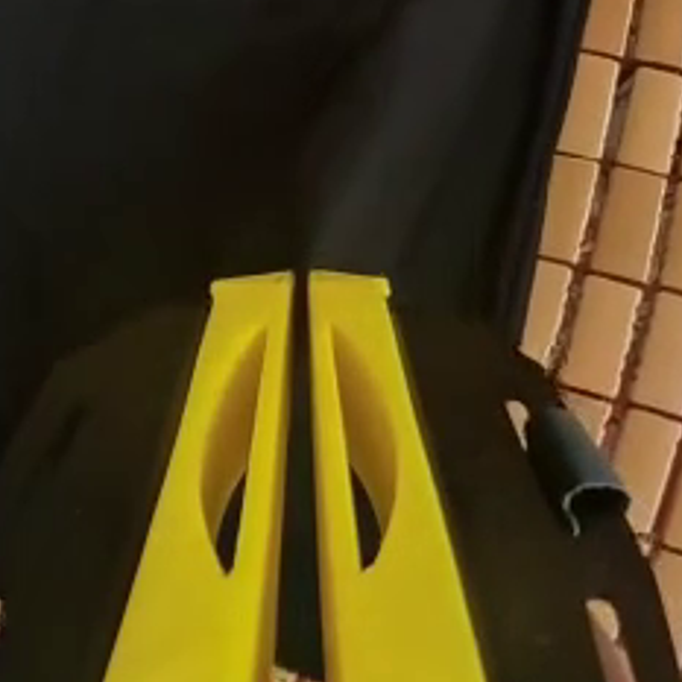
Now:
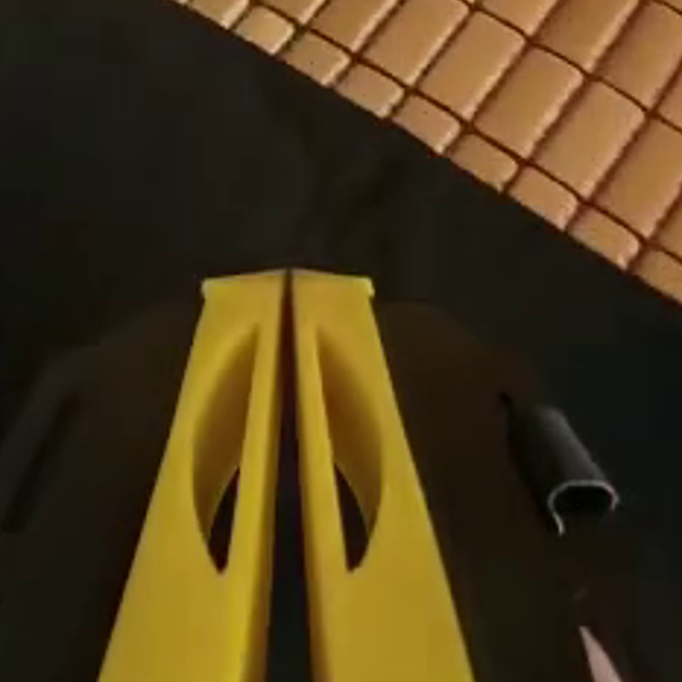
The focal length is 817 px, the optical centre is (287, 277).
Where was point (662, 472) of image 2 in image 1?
out of view
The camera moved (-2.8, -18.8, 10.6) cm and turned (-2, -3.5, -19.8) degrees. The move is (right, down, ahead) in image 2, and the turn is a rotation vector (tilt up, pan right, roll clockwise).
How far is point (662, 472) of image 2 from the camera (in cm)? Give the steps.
Match in image 1: out of view, so can't triangulate
Depth by eye ~ 22.1 cm
